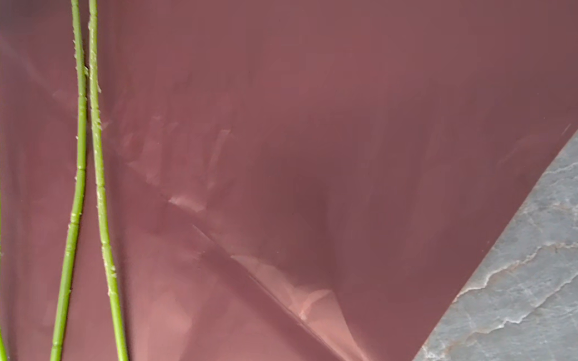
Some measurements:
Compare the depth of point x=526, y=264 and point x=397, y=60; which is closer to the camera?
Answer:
Point x=526, y=264.
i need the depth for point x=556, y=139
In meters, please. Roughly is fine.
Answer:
Roughly 0.23m.
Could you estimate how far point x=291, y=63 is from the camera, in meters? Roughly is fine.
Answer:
Roughly 0.25m.
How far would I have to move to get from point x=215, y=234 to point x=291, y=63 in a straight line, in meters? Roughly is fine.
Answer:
Roughly 0.11m.
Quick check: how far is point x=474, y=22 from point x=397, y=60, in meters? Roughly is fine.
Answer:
Roughly 0.05m.
